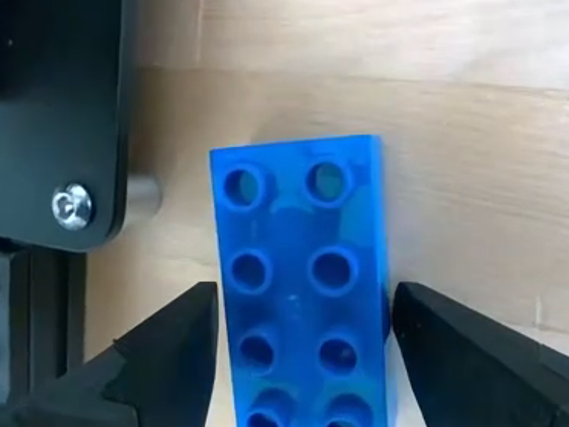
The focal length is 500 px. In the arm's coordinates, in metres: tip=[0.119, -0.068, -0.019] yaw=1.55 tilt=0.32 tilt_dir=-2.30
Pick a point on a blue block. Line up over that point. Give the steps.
Blue block: pixel (297, 189)
Spot straight below the gripper: (301, 305)
Error right in the image ~ 0.001 m
Error up in the image ~ 0.027 m
Image right, in the arm's axes = (cos(yaw), sin(yaw)) = (cos(1.55), sin(1.55)) = (0.021, 1.000)
Image up, in the arm's axes = (-sin(yaw), cos(yaw)) = (-1.000, 0.021)
Move = error right * image right + error up * image up = 0.001 * (0.021, 1.000) + 0.027 * (-1.000, 0.021) = (-0.027, 0.002) m
New position = tip + move = (0.119, -0.068) + (-0.027, 0.002) = (0.092, -0.066) m
Length of the move = sqrt((-0.027)**2 + 0.002**2) = 0.027 m
Lined up to begin with (within 0.02 m)? 0.027 >= 0.02, so no
